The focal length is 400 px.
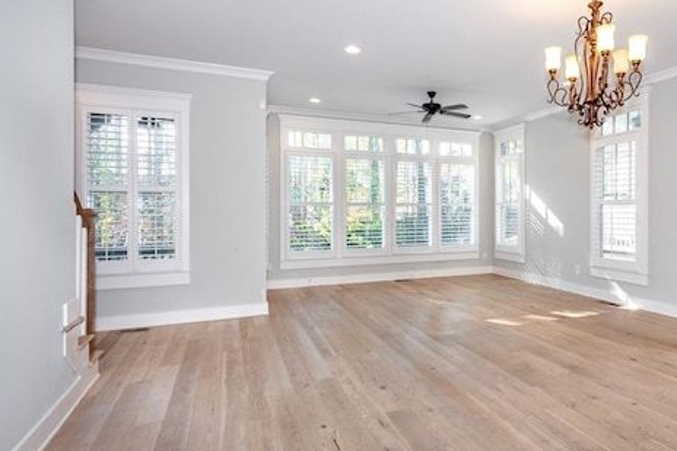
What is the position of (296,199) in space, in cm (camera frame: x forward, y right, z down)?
(660, -63, -43)

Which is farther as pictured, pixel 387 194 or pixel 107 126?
pixel 387 194

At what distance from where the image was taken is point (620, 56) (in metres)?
2.64

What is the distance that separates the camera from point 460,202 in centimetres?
766

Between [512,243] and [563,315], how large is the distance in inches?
112

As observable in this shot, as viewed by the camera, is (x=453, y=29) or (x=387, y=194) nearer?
(x=453, y=29)

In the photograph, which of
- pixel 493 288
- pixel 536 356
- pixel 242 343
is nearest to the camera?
pixel 536 356

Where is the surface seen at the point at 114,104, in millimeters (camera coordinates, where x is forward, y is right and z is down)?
(4420, -2295, -1268)

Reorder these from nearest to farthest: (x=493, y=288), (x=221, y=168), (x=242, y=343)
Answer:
1. (x=242, y=343)
2. (x=221, y=168)
3. (x=493, y=288)

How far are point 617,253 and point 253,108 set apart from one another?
509cm

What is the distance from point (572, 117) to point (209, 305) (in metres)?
5.61

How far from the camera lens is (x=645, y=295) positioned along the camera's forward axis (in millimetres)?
4730

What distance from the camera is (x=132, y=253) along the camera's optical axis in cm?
449

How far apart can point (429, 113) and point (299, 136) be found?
227 centimetres

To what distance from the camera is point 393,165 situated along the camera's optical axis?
7.19 meters

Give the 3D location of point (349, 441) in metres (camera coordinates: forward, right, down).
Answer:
(2.23, 0.07, 1.16)

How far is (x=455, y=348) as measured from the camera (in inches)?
143

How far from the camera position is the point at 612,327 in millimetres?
4082

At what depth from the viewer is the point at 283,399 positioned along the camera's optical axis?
2.77 m

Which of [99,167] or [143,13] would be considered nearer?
[143,13]

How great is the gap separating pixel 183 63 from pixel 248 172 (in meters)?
1.36

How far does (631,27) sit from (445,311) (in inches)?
139

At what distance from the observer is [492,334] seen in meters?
3.97
